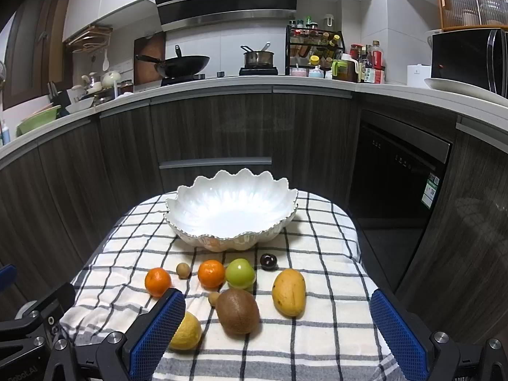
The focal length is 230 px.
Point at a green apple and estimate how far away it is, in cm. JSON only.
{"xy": [240, 273], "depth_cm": 33.0}
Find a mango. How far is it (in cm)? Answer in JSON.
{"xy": [289, 292], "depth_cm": 30.7}
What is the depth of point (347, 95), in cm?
86.4
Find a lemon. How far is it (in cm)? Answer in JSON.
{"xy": [186, 331], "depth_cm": 23.3}
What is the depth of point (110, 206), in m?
1.088
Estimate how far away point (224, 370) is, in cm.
23.1
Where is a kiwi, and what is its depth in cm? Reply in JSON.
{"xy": [237, 311], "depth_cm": 26.2}
